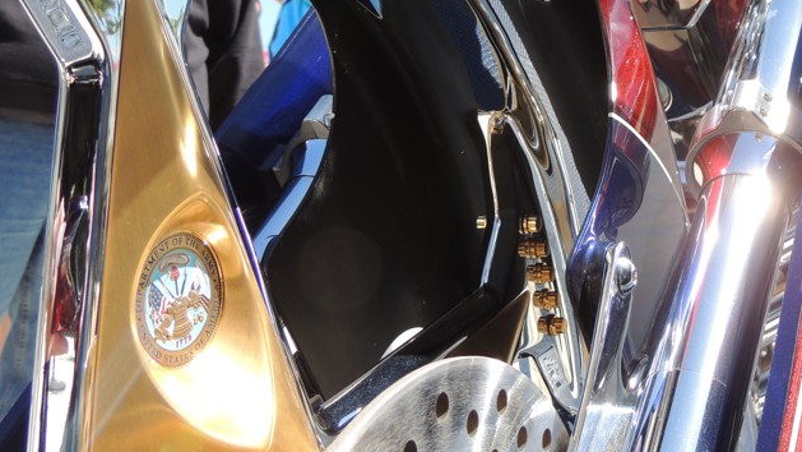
Is the separation between the spot at 420,402 and the camera under 40 cm? Format: JSON

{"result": false}

distance from camera to the circular seal emblem? (in cm) Format: JSON

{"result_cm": 78.9}

Using depth, how far is the circular seal emblem at 179,299 from the spot at 497,42? (in cm) Format: JSON

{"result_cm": 24.3}

need distance the spot at 497,137 to the spot at 420,402
(in cm) Format: JSON

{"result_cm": 22.9}

How far is the spot at 497,137 from where the picture was taken? (in cm) Format: JSON

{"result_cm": 100.5}

If I'm looking through this camera, how far away is the spot at 427,254? (in cm) Format: JSON

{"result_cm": 101.8}

Give me the range from the camera to the spot at 497,42. (in cm) Format: JSON

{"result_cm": 95.6}

